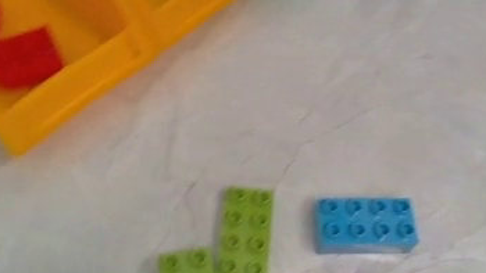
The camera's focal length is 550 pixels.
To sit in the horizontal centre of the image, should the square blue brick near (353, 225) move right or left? left
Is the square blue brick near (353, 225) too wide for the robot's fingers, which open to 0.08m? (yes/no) No.
